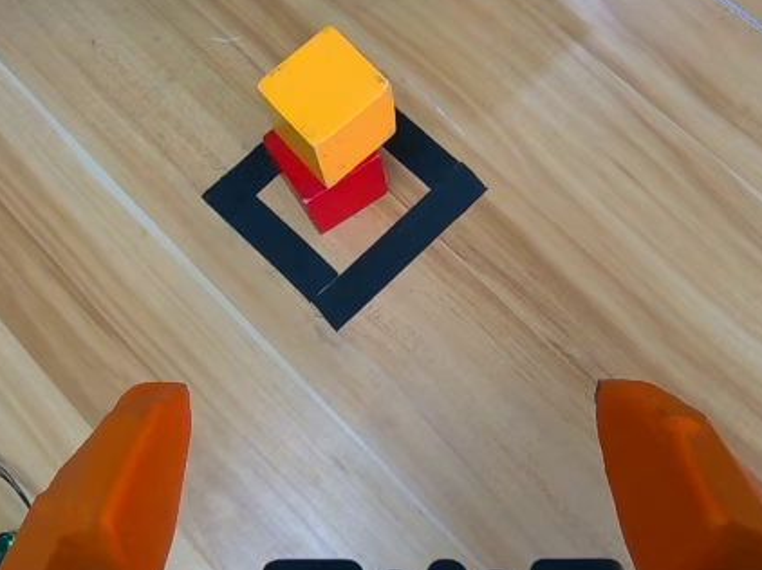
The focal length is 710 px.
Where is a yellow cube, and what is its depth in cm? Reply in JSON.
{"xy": [333, 103], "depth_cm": 27.7}
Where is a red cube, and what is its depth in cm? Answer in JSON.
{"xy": [336, 202], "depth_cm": 32.9}
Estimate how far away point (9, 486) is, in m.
0.345
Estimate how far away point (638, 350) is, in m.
0.326
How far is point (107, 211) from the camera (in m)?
0.367
